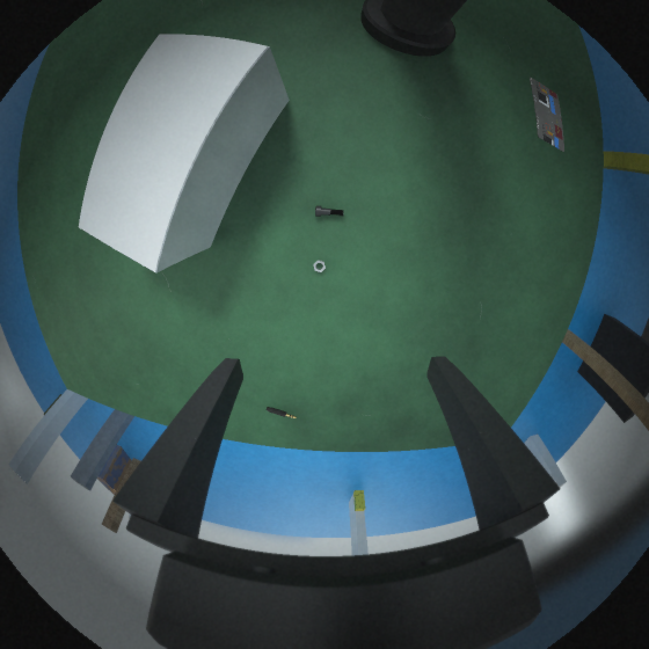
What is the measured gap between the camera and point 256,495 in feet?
6.905

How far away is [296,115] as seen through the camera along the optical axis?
15.1cm

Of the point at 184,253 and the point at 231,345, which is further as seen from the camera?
the point at 231,345

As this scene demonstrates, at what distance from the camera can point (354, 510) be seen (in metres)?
1.876

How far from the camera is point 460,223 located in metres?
0.192

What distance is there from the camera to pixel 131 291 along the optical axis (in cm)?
22.1

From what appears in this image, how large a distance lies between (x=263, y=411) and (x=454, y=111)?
40.2 cm

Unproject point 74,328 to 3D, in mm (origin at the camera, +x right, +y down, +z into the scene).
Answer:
(-398, 6, 244)

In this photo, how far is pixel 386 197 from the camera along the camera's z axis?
0.185m

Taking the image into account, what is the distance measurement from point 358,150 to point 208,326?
22.5 cm

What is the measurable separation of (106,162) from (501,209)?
33.4 centimetres

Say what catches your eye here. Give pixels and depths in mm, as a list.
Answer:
- box (180,146): 92 mm
- plug (279,411): 292 mm
- bolt (327,211): 185 mm
- nut (322,268): 210 mm

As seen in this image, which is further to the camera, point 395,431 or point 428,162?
point 395,431

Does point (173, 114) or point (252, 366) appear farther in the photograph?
point (252, 366)

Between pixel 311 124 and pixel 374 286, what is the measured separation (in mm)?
158

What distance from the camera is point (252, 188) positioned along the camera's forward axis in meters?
0.181

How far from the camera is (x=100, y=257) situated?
7.84 inches

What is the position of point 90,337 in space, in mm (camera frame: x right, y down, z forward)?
(-355, 20, 251)
